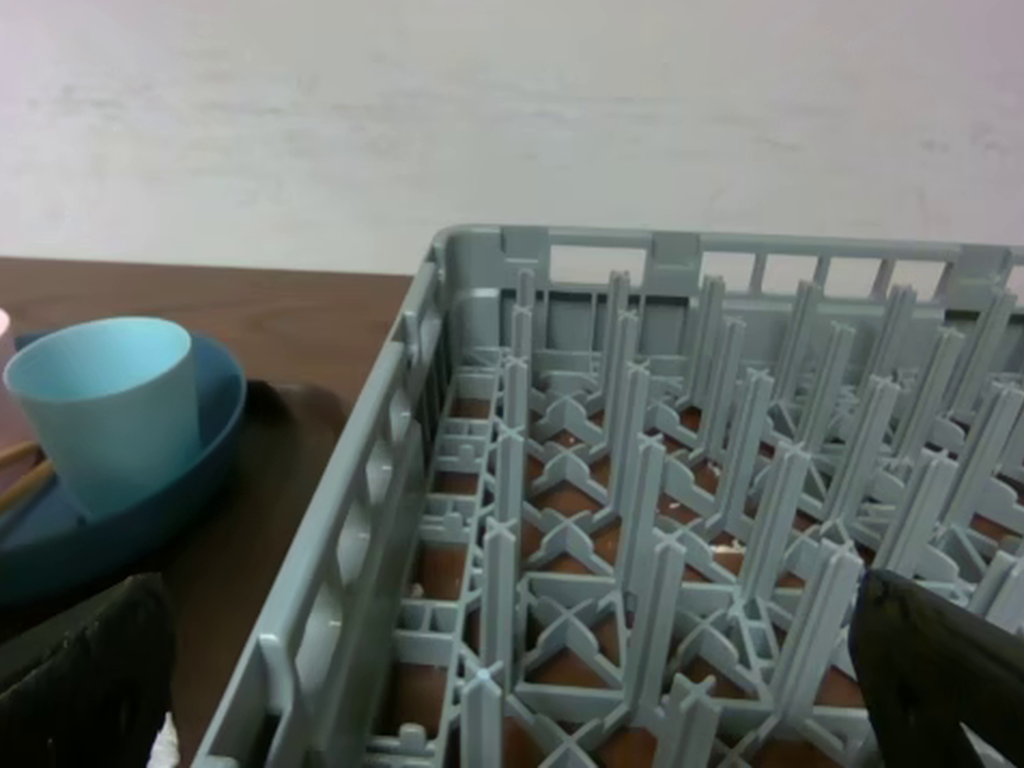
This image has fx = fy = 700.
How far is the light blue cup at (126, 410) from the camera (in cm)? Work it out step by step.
Physical size ≈ 8.8 cm
Opposite edges: (77, 325), (167, 481)
Size in pixels = √((167 − 77)² + (481 − 325)²) = 180 px
Distance = focal length × physical size ÷ size in pixels = 700 × 8.8 ÷ 180 = 34.2 cm
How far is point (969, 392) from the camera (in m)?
0.43
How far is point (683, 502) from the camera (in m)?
0.36
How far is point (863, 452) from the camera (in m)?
0.33
